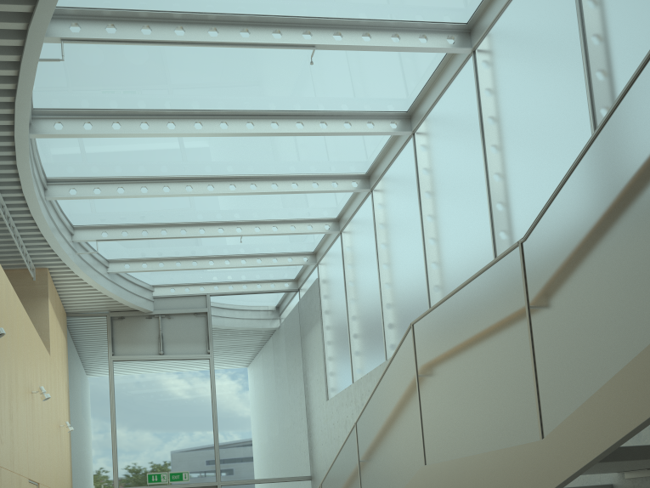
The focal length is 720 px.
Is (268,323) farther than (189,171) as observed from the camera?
Yes

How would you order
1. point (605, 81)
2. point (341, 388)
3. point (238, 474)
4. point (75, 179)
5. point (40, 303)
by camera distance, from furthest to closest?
1. point (238, 474)
2. point (341, 388)
3. point (40, 303)
4. point (75, 179)
5. point (605, 81)

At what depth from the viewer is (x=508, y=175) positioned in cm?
716

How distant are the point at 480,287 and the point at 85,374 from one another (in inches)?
459

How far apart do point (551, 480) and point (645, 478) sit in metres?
2.05

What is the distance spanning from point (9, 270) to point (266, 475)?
616 cm

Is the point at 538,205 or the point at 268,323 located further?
the point at 268,323

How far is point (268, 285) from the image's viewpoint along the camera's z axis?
15.7m

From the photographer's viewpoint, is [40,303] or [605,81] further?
[40,303]

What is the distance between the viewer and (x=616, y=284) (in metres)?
2.96

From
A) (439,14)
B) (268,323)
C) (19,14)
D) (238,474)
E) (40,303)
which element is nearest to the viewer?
(19,14)

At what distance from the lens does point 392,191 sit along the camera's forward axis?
33.7 feet

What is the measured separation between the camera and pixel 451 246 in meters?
8.32

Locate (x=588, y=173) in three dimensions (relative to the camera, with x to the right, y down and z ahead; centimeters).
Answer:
(112, -29, 323)

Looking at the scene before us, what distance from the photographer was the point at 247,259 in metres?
14.0

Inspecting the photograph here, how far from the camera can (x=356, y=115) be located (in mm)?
9453

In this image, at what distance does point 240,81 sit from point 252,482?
335 inches

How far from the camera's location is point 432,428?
465cm

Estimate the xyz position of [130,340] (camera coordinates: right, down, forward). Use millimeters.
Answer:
(-3920, 1920, 14595)

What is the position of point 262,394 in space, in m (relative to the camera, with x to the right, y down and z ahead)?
(-1.31, 3.08, 14.77)

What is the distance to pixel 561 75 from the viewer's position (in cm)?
643

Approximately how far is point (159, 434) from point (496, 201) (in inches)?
364

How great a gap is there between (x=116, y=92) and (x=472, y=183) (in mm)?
3862
